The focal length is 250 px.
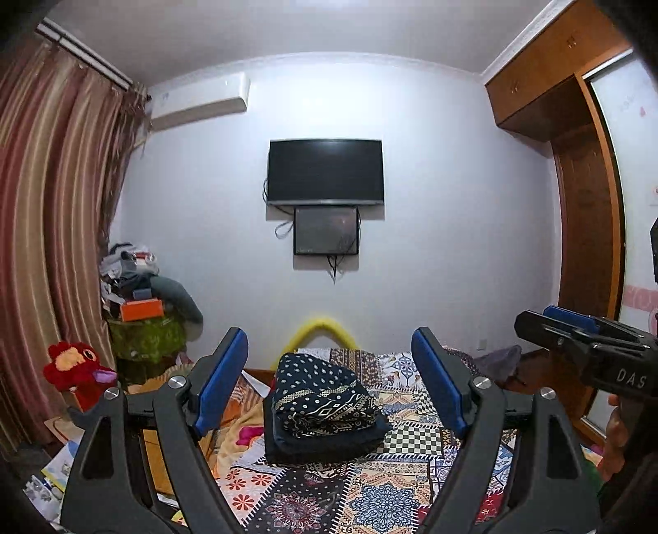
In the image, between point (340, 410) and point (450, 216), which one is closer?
point (340, 410)

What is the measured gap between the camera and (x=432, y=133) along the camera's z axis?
1.521 m

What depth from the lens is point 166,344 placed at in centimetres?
127.7

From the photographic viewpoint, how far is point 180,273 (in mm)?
1549

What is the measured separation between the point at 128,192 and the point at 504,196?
9.792 feet

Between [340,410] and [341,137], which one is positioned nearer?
[340,410]

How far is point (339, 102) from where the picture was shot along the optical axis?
1.498m

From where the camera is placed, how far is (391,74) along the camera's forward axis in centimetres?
148.2

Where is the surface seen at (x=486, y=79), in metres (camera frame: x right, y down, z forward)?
(1.385, -1.644, 1.449)

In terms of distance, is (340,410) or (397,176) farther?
(397,176)

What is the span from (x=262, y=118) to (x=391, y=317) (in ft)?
5.339

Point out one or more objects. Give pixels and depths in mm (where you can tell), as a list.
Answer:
- wooden wardrobe (588, 206)
- patchwork bed (370, 485)
- red plush toy (78, 370)
- yellow arch (321, 325): 1570 mm
- TV (325, 171): 1468 mm
- folded dark blue patterned garment (325, 394)

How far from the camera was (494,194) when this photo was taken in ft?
5.104

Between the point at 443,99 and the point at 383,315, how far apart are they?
1.701 metres

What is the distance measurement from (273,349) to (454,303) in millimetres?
1286

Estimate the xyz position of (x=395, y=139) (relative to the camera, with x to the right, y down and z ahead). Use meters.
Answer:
(0.443, -0.847, 1.523)

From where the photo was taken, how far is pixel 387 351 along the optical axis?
1.618 metres

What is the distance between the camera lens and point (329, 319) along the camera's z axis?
1.593 m
